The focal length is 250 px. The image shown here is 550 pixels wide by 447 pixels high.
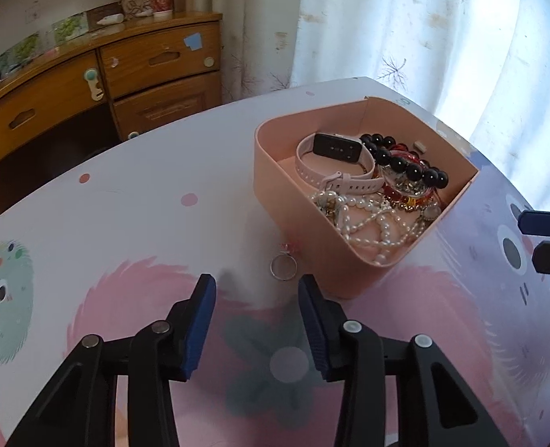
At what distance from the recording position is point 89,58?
0.355m

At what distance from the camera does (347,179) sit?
177 millimetres

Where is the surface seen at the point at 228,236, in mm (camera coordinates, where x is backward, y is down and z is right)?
(-162, 9, -31)

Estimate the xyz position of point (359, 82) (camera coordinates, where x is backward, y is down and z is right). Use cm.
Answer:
(-37.5, -25.3, 15.8)

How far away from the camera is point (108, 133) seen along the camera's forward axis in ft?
1.784

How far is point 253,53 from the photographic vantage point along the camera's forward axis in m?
0.509

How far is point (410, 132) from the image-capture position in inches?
8.57

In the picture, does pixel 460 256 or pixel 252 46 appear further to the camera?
pixel 252 46

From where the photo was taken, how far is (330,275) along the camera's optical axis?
0.442ft

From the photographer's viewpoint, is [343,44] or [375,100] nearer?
[375,100]

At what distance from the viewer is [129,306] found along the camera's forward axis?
124 mm

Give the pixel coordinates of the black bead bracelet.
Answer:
(404, 162)

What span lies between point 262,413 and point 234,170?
0.178 meters

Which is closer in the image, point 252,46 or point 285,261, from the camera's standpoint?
point 285,261

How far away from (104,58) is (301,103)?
0.513 metres

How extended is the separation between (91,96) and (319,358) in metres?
0.694

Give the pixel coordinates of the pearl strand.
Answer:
(368, 222)

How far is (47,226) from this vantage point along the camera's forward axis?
14.2 centimetres

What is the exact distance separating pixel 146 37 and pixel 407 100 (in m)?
0.611
